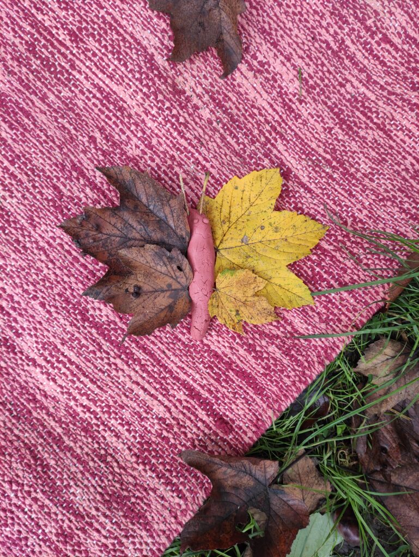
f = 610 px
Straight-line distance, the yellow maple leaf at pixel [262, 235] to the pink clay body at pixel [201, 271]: 0.050 meters.
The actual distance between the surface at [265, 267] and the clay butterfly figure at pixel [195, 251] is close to 0.050 meters.
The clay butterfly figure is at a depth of 0.419 meters.
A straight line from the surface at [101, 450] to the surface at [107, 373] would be 0.055 meters long.
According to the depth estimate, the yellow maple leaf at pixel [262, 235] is 0.421 meters from the camera.
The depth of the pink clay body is 0.420 meters.
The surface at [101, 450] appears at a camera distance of 0.441 meters.
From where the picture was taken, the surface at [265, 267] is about 0.424 meters away.
